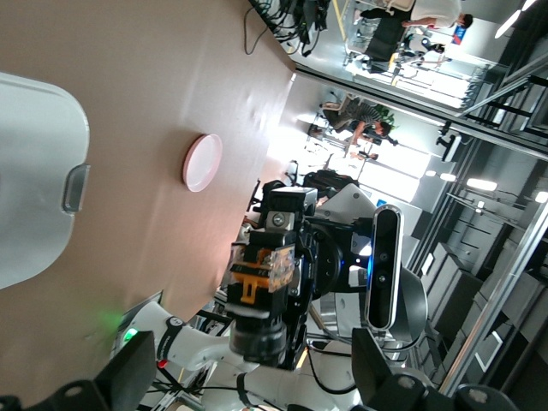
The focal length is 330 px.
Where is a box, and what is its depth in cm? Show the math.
Position in the image: (35, 189)
Edge pixels: (44, 83), (44, 269)
Size in pixels = 269 - 83 = 186 px
Actual size ≈ 23.6 cm
Depth = focal length · actual size / size in pixels = 330 · 23.6 / 186 = 41.9 cm
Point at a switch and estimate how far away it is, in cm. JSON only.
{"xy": [257, 279], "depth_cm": 20.2}
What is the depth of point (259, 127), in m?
1.414
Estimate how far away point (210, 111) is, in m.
0.978
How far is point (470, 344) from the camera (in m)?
1.300
